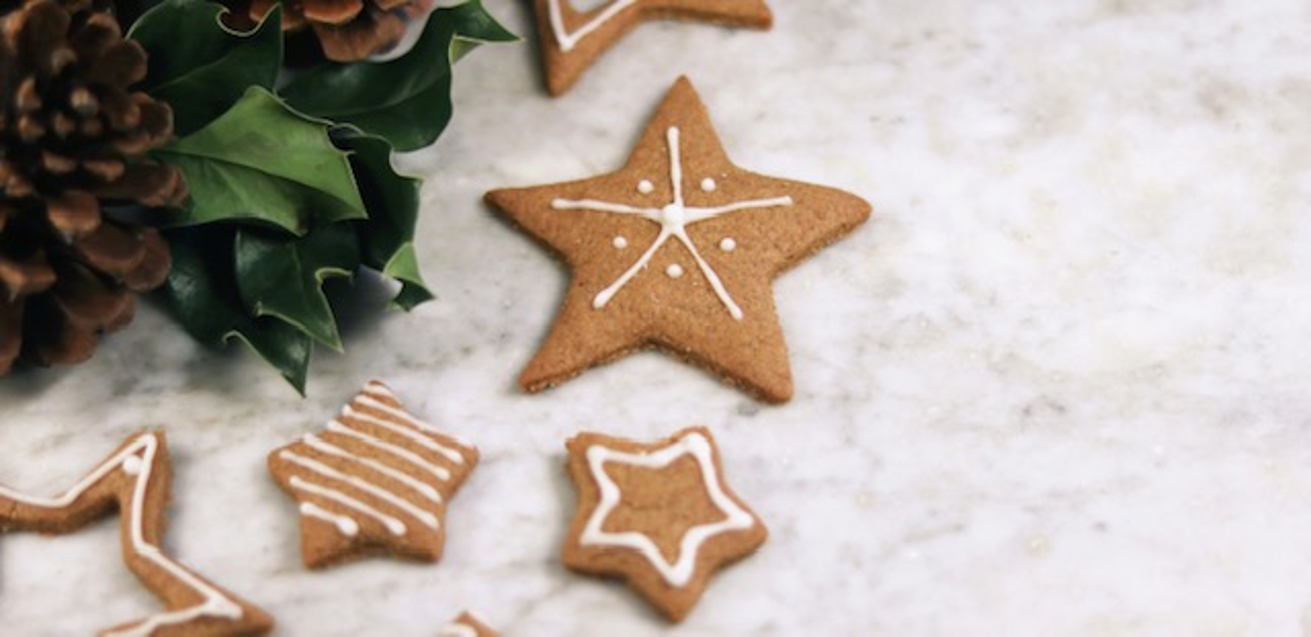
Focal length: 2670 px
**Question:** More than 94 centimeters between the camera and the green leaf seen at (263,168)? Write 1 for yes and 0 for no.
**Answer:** 0

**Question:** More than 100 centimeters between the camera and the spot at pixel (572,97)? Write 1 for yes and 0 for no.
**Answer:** 0

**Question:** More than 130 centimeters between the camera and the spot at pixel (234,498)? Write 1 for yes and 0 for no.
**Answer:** 0

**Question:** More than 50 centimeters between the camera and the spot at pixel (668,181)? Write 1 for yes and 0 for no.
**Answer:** 1

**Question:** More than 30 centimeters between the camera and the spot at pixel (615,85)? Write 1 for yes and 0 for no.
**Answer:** 1

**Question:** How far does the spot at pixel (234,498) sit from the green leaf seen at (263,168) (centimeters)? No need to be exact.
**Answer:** 8

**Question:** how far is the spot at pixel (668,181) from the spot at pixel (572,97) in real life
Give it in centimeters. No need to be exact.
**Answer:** 5

